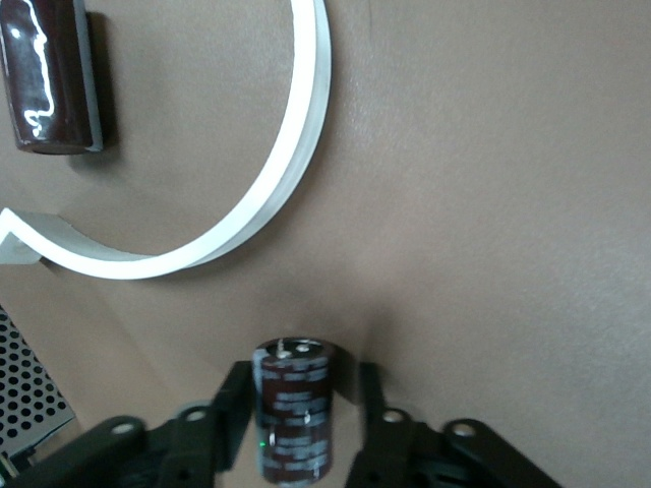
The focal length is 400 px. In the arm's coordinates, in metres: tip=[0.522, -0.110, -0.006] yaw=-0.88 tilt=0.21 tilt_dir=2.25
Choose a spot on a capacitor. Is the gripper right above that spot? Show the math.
Capacitor: at (293, 411)
Where the gripper would land: (304, 397)
Gap right in the image ≈ 0.004 m
Gap up in the image ≈ 0.010 m, after correcting for the viewing angle (in raw pixels, the point is below the landing spot)
Image right, in the arm's axes = (cos(yaw), sin(yaw)) = (cos(-0.88), sin(-0.88)) = (0.637, -0.771)
Image up, in the arm's axes = (-sin(yaw), cos(yaw)) = (0.771, 0.637)
Move = gap right × image right + gap up × image up = 0.004 × (0.637, -0.771) + 0.010 × (0.771, 0.637) = (0.010, 0.003) m
New position = tip + move = (0.522, -0.110) + (0.010, 0.003) = (0.532, -0.107) m
Distance to move = √(0.010² + 0.003²) = 0.010 m
Lined up (within 0.02 m)? 0.010 < 0.02, so yes
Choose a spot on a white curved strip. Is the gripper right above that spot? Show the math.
White curved strip: at (254, 219)
Where the gripper would land: (304, 397)
Gap right in the image ≈ -0.011 m
Gap up in the image ≈ 0.075 m
Image right, in the arm's axes = (cos(yaw), sin(yaw)) = (cos(-0.88), sin(-0.88)) = (0.637, -0.771)
Image up, in the arm's axes = (-sin(yaw), cos(yaw)) = (0.771, 0.637)
Move = gap right × image right + gap up × image up = -0.011 × (0.637, -0.771) + 0.075 × (0.771, 0.637) = (0.051, 0.056) m
New position = tip + move = (0.522, -0.110) + (0.051, 0.056) = (0.573, -0.054) m
Distance to move = √(0.051² + 0.056²) = 0.076 m
Lined up (within 0.02 m)? 0.076 ≥ 0.02, so no
